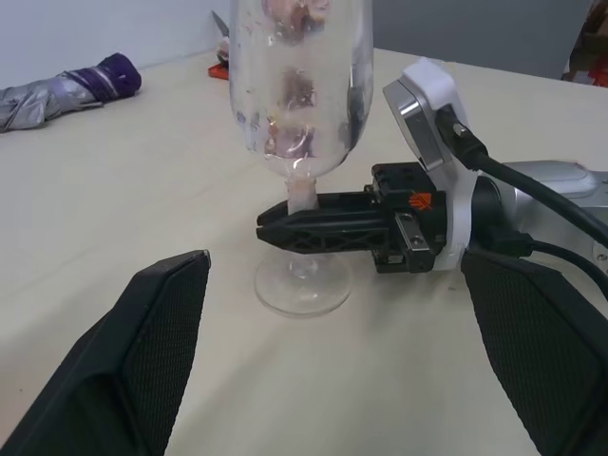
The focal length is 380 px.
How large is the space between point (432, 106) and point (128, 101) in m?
0.494

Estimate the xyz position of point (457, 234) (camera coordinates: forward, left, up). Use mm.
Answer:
(202, -80, -2)

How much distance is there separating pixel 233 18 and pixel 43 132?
41.3cm

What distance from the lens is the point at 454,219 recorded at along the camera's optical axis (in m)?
0.199

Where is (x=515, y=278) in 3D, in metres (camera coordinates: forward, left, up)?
(0.080, -0.044, -0.010)

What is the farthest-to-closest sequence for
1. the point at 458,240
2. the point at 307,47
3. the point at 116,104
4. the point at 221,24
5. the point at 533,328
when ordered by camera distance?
the point at 221,24 → the point at 116,104 → the point at 458,240 → the point at 307,47 → the point at 533,328

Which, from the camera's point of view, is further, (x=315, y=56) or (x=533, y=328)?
(x=315, y=56)

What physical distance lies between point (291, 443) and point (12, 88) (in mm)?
517

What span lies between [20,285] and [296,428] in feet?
0.701

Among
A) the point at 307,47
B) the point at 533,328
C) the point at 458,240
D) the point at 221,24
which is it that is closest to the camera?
the point at 533,328

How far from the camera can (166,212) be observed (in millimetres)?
323

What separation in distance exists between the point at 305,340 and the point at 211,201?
0.165 meters

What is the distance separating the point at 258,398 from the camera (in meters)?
0.196

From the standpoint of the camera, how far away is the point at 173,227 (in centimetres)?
30.6

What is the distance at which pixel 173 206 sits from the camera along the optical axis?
32.9cm

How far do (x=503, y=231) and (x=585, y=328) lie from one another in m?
0.155

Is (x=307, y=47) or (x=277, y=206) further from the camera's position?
(x=277, y=206)

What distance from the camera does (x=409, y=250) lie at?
18.3 cm

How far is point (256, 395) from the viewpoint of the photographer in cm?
19.7

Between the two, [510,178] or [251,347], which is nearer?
[510,178]

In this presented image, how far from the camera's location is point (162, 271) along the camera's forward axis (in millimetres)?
78

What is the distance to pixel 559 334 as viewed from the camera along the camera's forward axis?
0.067 metres

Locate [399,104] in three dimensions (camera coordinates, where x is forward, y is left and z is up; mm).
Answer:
(173, -42, 58)
